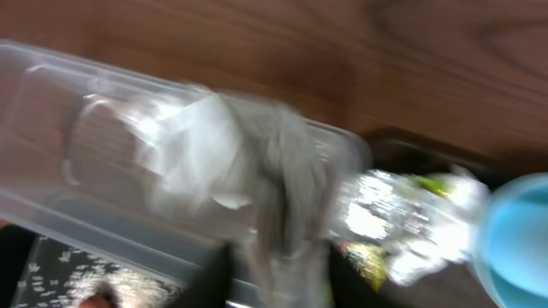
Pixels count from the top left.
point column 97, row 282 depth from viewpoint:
28.8 centimetres
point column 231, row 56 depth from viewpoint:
30.9 centimetres
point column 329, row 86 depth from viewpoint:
29.1 centimetres
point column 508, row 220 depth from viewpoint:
22.5 centimetres
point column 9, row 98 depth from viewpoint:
33.2 centimetres
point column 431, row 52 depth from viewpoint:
28.1 centimetres
